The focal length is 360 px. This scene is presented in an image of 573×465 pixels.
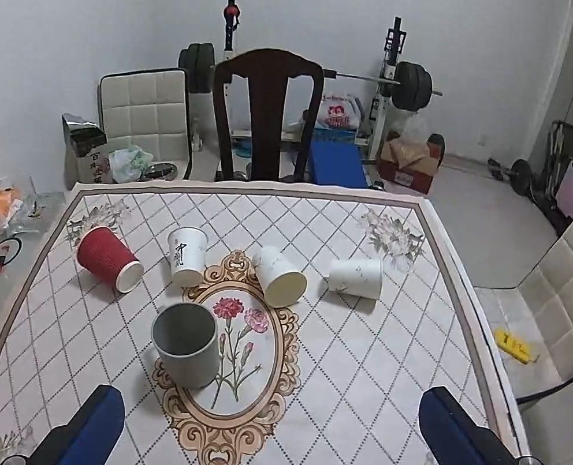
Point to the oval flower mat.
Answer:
[241, 356]

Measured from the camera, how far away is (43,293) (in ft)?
1.79

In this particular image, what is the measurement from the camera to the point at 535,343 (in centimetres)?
89.3

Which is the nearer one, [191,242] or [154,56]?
[191,242]

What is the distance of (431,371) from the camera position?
1.636 ft

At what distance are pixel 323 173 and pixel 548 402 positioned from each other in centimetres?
156.9

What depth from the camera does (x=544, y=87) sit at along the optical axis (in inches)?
87.95

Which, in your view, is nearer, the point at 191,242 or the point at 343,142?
the point at 191,242

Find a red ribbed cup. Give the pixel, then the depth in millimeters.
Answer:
(108,259), 539 millimeters

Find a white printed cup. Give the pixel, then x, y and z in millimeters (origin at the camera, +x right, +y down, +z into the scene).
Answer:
[187,256], at (-162, 37, 569)

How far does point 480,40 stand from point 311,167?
1.69 m

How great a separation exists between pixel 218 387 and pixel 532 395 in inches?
35.25

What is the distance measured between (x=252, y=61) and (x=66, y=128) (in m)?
0.73

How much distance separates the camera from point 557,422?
102.8 cm

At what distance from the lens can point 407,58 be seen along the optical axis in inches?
86.64

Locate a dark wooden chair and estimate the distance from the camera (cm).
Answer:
[267, 111], 134.0 cm

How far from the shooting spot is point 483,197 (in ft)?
7.95

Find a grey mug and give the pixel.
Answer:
(185, 352)

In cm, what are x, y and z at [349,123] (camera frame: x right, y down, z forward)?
(39.7, -69.3, 215.6)

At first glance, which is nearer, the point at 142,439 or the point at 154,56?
the point at 142,439

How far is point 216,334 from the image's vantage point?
0.41 metres

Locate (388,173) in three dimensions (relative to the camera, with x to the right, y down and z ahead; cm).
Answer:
(68.3, -40.7, 231.9)
